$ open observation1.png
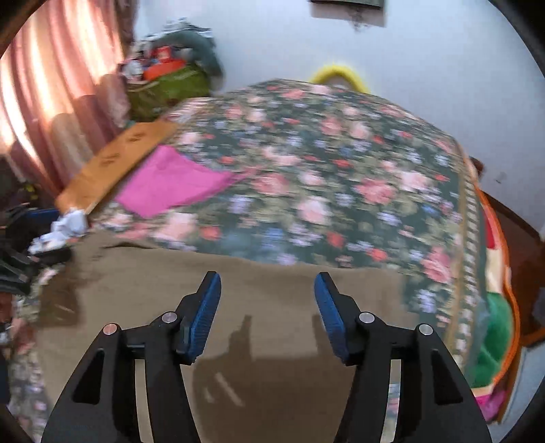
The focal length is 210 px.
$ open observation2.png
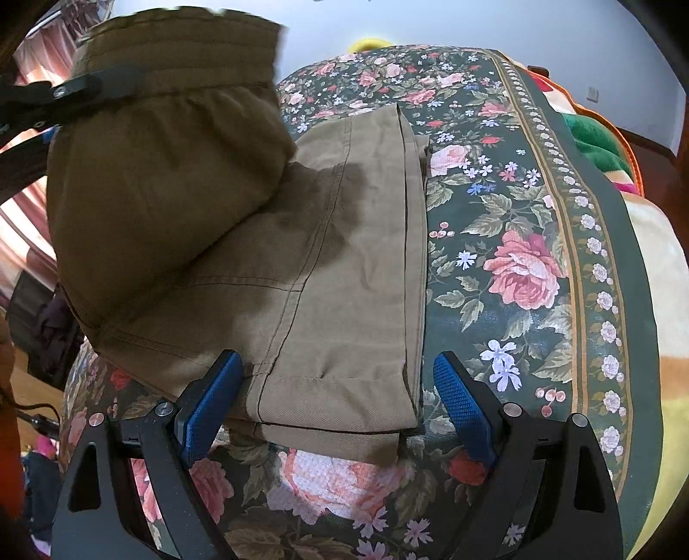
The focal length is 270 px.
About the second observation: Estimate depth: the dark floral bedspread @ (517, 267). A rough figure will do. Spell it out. five inches
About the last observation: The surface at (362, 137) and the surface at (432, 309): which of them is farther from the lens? the surface at (362, 137)
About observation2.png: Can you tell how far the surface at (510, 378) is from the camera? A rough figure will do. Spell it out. four inches
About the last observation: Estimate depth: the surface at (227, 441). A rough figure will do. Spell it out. four inches
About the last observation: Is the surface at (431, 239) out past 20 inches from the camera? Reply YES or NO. NO
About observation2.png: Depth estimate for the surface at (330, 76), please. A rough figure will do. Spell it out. twenty-one inches
